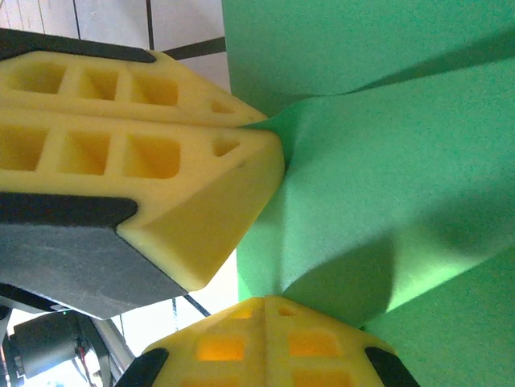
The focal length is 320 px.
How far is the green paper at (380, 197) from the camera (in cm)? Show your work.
True size ≈ 4.3 cm
Edges: (360, 93), (402, 304)
Apparent size = √((402 - 360)² + (304 - 93)²) = 215 px
Distance from the camera = focal length · true size / apparent size = 320 · 4.3 / 215 = 6.4 cm
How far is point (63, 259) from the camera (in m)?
0.06
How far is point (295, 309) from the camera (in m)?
0.08
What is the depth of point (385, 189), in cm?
6.2
